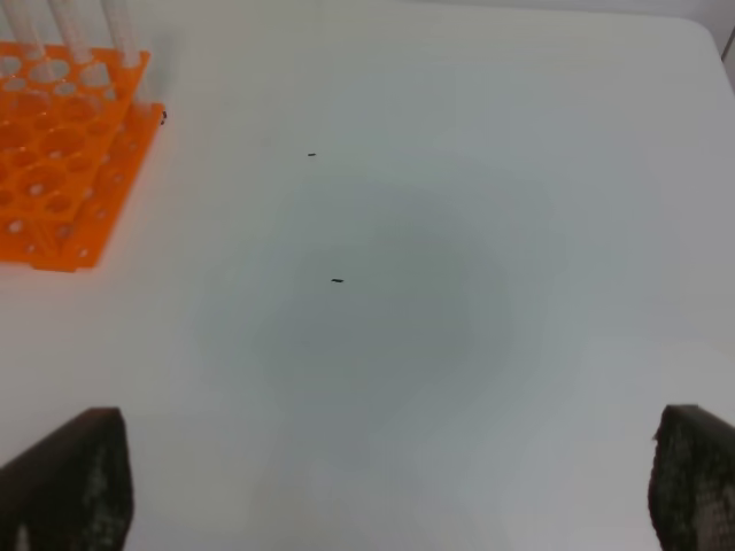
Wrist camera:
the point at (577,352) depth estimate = 43.5 cm
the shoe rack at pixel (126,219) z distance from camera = Not visible
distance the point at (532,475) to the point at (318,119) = 32.9 cm
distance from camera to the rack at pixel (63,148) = 47.4 cm
